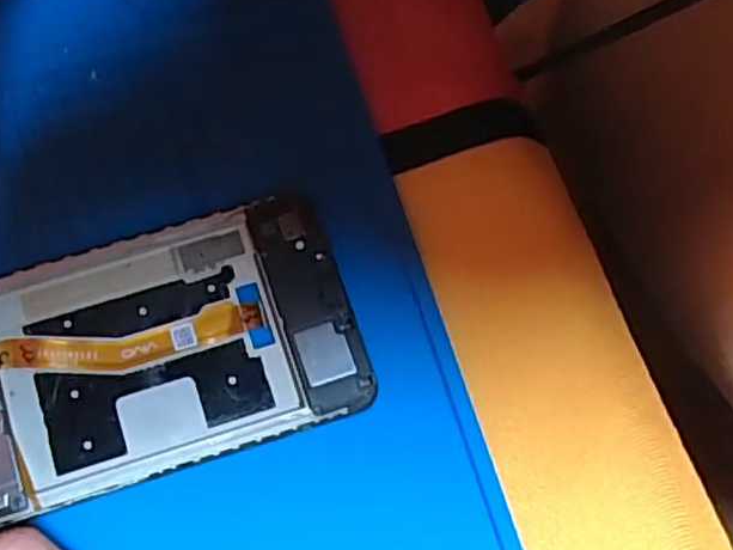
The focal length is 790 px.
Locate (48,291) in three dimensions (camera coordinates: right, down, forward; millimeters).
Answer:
(-97, 5, 231)

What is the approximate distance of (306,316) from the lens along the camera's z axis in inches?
9.34

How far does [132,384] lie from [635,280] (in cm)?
21.7

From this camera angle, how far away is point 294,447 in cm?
24.2

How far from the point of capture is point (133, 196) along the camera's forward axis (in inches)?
9.58

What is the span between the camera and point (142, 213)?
0.243 meters

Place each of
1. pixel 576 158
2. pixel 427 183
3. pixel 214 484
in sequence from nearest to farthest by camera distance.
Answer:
pixel 214 484
pixel 427 183
pixel 576 158

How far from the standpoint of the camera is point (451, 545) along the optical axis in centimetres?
24.8

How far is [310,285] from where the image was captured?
23.9 cm

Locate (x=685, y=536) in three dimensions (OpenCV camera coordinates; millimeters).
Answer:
(98, 82, 268)

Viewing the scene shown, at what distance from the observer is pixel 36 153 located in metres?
0.242

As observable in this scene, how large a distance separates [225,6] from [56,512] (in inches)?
6.82

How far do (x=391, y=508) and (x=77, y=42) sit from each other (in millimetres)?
182

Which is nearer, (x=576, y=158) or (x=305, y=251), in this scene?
(x=305, y=251)

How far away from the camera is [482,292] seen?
0.267 meters

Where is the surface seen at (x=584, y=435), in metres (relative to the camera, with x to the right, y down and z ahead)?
(0.069, 0.052, 0.272)

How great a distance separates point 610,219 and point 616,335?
92 mm

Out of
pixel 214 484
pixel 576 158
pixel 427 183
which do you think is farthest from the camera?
pixel 576 158

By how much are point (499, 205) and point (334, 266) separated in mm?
62

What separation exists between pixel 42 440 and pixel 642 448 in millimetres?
188

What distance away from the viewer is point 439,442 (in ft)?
0.817

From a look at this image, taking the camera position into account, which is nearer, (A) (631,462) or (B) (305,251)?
(B) (305,251)

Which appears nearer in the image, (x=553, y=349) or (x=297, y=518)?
(x=297, y=518)
